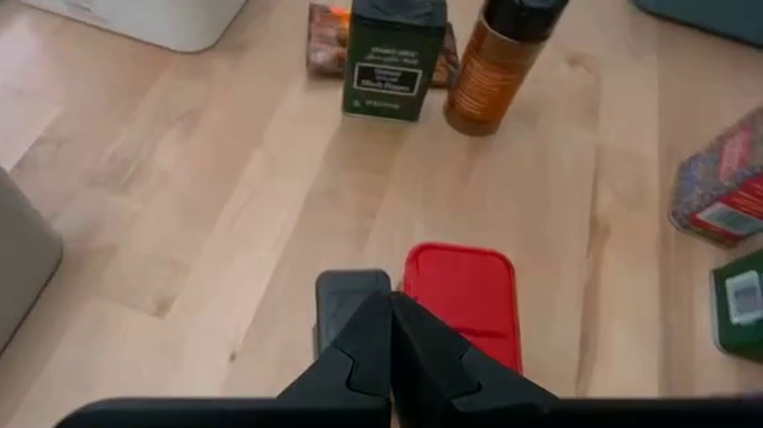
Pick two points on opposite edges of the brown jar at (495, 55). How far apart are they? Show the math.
True span ≈ 4.2 cm
Edge pixels: (469, 42), (527, 73)
Span in pixels = √((527 - 469)² + (73 - 42)²) = 66 px
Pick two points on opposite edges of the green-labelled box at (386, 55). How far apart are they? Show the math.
True span ≈ 5.7 cm
Edge pixels: (347, 51), (437, 62)
Span in pixels = √((437 - 347)² + (62 - 51)²) = 91 px
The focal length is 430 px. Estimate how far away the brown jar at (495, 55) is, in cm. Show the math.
Distance = focal length × true span / span in pixels = 430 × 4.2 / 66 = 27.4 cm
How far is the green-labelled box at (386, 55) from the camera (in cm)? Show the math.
Distance = focal length × true span / span in pixels = 430 × 5.7 / 91 = 26.9 cm
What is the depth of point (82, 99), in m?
0.307
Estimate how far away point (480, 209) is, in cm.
29.0
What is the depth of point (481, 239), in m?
0.280
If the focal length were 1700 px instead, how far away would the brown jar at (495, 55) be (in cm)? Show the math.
Distance = focal length × true span / span in pixels = 1700 × 4.2 / 66 = 108.2 cm
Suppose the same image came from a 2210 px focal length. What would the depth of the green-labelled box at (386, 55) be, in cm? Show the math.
Distance = focal length × true span / span in pixels = 2210 × 5.7 / 91 = 138.4 cm
